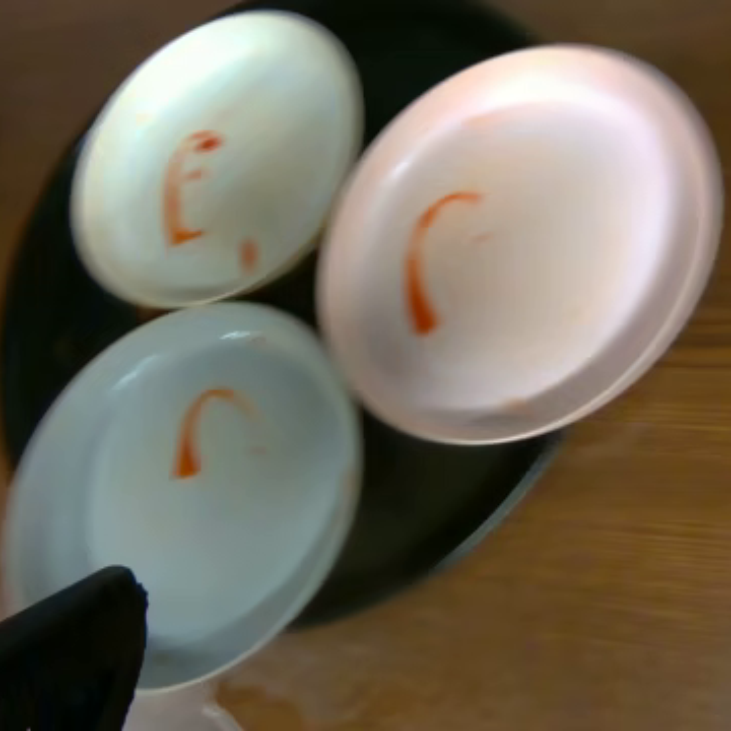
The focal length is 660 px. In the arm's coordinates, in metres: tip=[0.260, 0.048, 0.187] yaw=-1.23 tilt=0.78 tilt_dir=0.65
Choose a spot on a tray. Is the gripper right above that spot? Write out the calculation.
Tray: pixel (441, 490)
Spot straight below the gripper: (592, 582)
Gap right in the image ≈ -0.065 m
Gap up in the image ≈ 0.040 m
Image right, in the arm's axes = (cos(yaw), sin(yaw)) = (cos(-1.23), sin(-1.23)) = (0.334, -0.942)
Image up, in the arm's axes = (-sin(yaw), cos(yaw)) = (0.942, 0.334)
Move = gap right × image right + gap up × image up = -0.065 × (0.334, -0.942) + 0.040 × (0.942, 0.334) = (0.016, 0.075) m
Goal = tip + move = (0.260, 0.048) + (0.016, 0.075) = (0.276, 0.123) m
Length of the move = √(0.016² + 0.075²) = 0.077 m
Lined up (within 0.02 m)? 0.077 ≥ 0.02, so no
